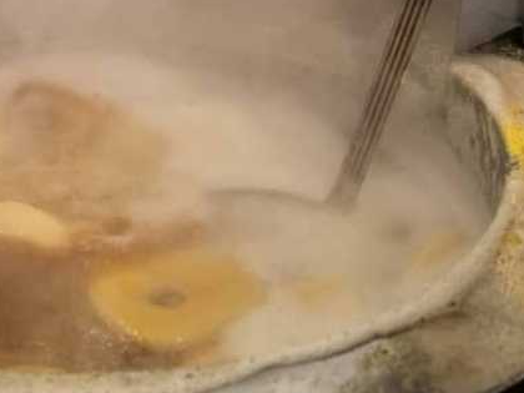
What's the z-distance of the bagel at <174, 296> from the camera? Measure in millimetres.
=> Roughly 1197 millimetres.
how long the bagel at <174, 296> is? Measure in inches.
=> Roughly 4.5 inches.
